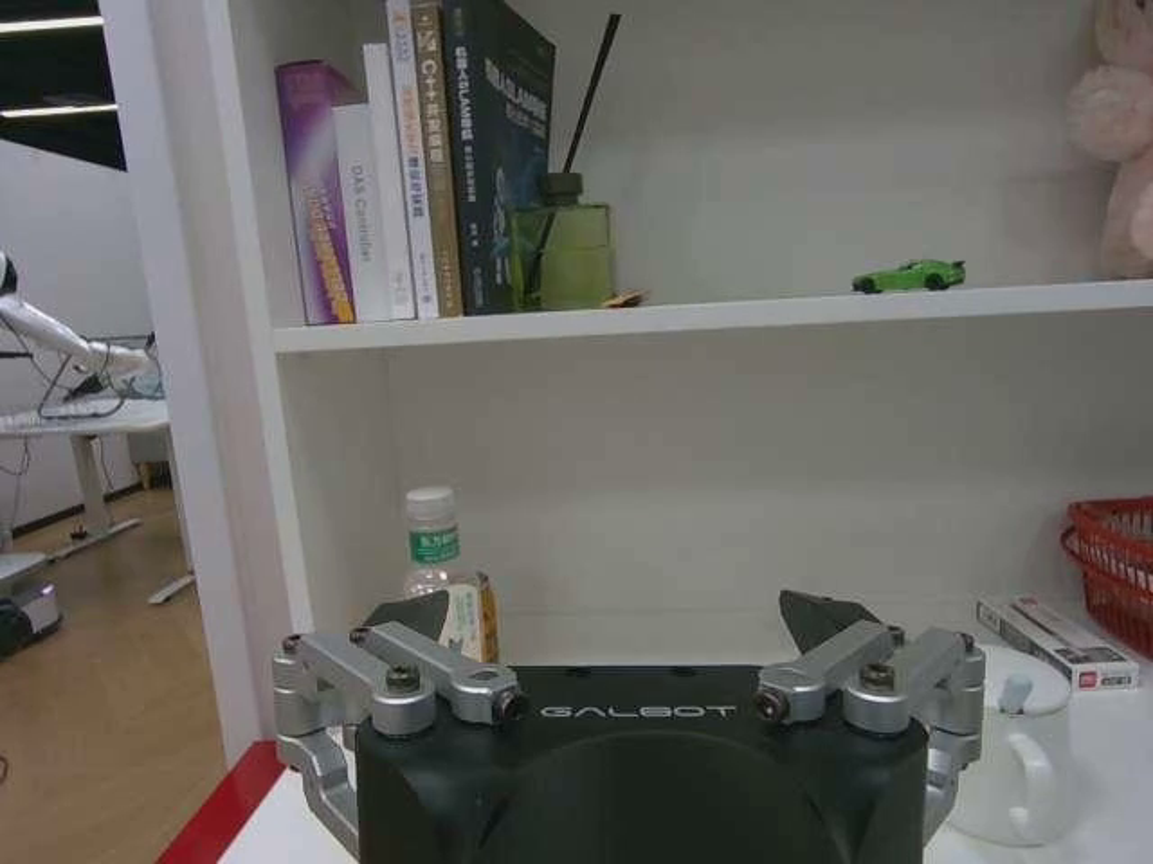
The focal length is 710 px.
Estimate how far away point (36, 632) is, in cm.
257.1
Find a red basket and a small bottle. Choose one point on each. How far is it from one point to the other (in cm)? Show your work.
Red basket: at (1107, 540), depth ≈ 66.2 cm
Small bottle: at (562, 238), depth ≈ 62.0 cm
Offset across the image ≈ 57.7 cm
Depth offset = 66.2 - 62.0 = 4.2 cm
Distance = √(offset across the image² + depth offset²) = √(57.7² + 4.2²) = 57.9 cm
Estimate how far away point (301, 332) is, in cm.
53.4
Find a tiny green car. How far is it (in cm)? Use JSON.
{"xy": [919, 274], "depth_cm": 54.3}
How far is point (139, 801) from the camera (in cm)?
168.4
